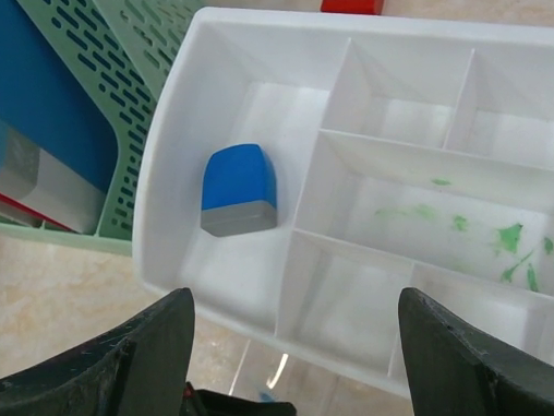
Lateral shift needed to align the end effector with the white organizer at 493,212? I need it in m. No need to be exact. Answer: My estimate is 0.10 metres right.
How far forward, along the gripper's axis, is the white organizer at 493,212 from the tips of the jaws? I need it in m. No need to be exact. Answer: Roughly 0.09 metres.
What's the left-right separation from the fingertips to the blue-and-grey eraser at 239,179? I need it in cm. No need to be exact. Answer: Maybe 4 centimetres left.
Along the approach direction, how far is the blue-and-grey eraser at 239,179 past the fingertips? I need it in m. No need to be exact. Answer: About 0.13 metres along the axis.
